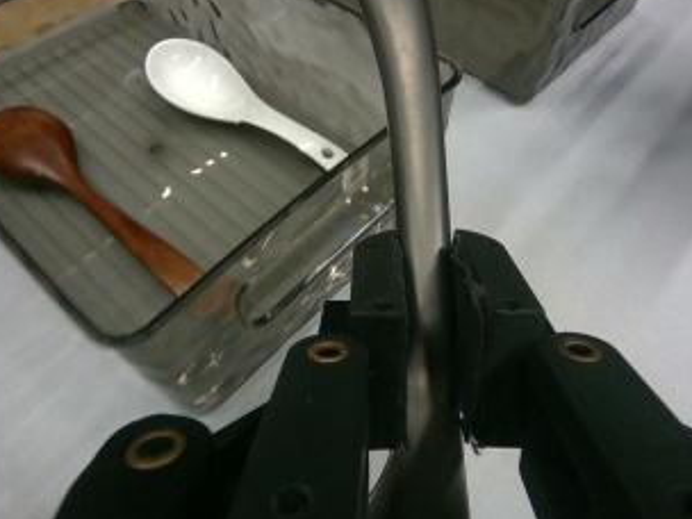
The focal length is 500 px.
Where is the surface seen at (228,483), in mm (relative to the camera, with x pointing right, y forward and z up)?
(-15, 64, -28)

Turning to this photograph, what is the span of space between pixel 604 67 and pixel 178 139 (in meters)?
0.26

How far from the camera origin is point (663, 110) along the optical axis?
0.921ft

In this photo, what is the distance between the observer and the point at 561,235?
9.25 inches

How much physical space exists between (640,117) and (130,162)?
0.937 feet

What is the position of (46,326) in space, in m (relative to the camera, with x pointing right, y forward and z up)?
(-0.126, 0.216, -0.028)

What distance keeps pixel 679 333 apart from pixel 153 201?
0.25 meters

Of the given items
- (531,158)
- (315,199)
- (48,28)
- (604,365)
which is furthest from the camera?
(48,28)

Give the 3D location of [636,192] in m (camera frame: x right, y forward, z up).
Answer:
(0.152, 0.248, 0.035)

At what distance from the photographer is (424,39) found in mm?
102

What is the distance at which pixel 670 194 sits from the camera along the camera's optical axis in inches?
9.73

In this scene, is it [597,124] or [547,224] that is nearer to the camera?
[547,224]

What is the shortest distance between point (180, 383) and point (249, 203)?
11.0 cm

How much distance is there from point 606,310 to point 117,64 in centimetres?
30.3

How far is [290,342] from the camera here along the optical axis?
0.20m

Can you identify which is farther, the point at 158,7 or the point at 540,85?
the point at 158,7

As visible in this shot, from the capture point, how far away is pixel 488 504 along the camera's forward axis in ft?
0.57

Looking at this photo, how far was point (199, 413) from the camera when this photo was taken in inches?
7.63

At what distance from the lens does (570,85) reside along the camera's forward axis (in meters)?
0.29

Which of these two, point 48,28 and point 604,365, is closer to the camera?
point 604,365

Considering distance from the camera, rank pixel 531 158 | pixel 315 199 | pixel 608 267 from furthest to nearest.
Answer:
pixel 531 158, pixel 608 267, pixel 315 199

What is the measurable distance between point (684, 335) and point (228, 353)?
190 mm

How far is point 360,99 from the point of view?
9.42 inches
